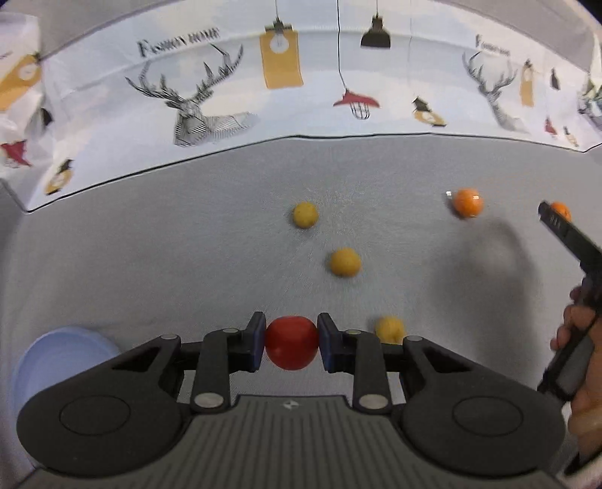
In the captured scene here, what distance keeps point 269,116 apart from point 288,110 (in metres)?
0.029

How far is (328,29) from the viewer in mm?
338

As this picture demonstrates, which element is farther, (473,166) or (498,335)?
(473,166)

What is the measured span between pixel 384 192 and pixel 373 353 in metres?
0.261

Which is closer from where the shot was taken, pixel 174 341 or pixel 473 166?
pixel 174 341

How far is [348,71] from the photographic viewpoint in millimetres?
398

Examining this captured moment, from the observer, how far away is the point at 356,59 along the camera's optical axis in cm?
38.3

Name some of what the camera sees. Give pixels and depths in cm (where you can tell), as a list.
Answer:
- pale blue bowl [45,361]
- orange [467,202]: 29.1 cm
- white printed cloth [233,98]: 38.0 cm
- red fruit [292,342]: 12.7 cm

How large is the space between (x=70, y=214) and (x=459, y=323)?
482mm

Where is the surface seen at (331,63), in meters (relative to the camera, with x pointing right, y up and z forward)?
(0.061, 0.312, 0.385)

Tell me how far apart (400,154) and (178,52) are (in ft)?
1.204

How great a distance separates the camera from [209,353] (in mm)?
84

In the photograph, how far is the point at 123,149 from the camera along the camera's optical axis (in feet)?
1.113

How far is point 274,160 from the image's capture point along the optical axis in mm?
326

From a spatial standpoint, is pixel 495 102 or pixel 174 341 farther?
pixel 495 102

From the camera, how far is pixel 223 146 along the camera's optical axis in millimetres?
336

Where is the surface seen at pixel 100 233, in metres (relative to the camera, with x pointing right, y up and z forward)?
(-0.229, 0.021, 0.273)

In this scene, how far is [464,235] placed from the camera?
0.290m
